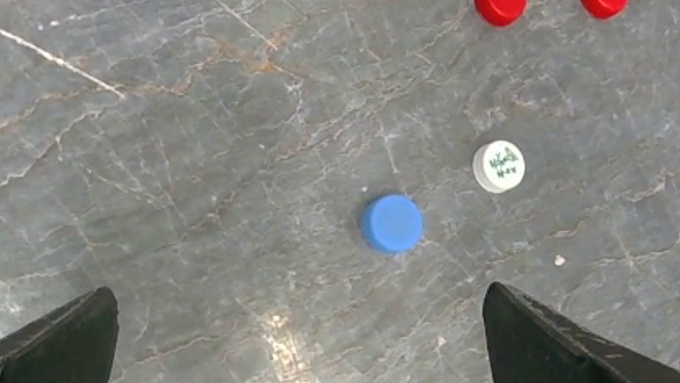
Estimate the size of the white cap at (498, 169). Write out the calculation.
Real size ≈ 3.1 cm
Edges: (498, 141), (498, 192)
Apparent size = 192 - 141 = 51 px
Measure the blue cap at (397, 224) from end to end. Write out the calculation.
Real size ≈ 3.4 cm
Edges: (362, 224), (422, 224)
Apparent size = 422 - 362 = 60 px
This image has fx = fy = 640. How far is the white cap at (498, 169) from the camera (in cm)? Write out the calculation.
Distance from the camera = focal length × real size / apparent size = 640 × 3.1 / 51 = 38.9 cm
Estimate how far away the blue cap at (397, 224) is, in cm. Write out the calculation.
Distance from the camera = focal length × real size / apparent size = 640 × 3.4 / 60 = 36.3 cm
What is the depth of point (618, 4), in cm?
43.1
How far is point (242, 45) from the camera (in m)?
0.353
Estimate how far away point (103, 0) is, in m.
0.332
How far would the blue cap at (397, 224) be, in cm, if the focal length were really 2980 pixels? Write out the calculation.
Distance from the camera = focal length × real size / apparent size = 2980 × 3.4 / 60 = 168.9 cm
